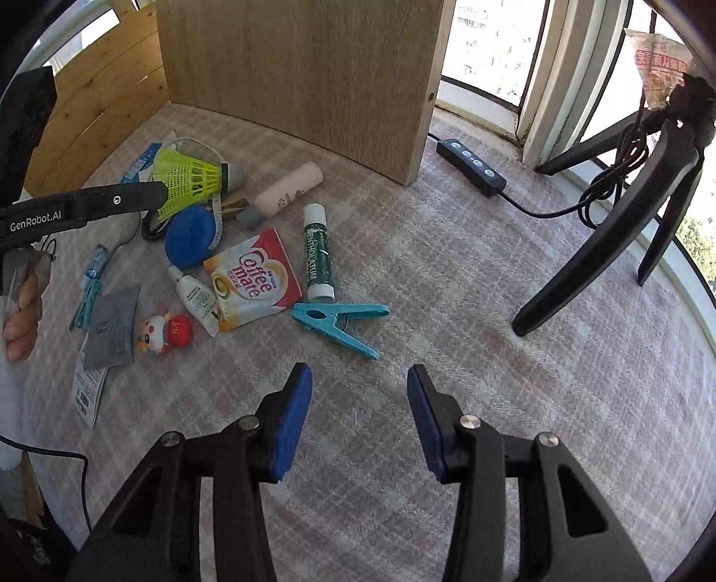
| farther target (the pink-and-cream checked cloth located at (x=448, y=278), the spot at pixel (x=287, y=211)) | the spot at pixel (x=287, y=211) |
| depth of the spot at pixel (x=262, y=451) | 7cm |
| larger camera distance the spot at pixel (x=375, y=189) or the spot at pixel (x=559, y=341) | the spot at pixel (x=375, y=189) |
| distance from the spot at pixel (x=203, y=217) to the pink-and-cream checked cloth located at (x=448, y=278) | 18cm |
| the spot at pixel (x=456, y=267) depth value | 17cm |
| Euclidean distance the spot at pixel (x=522, y=410) to the spot at pixel (x=456, y=267) | 10cm |
| d(the spot at pixel (x=559, y=341), the spot at pixel (x=287, y=211)) | 21cm |
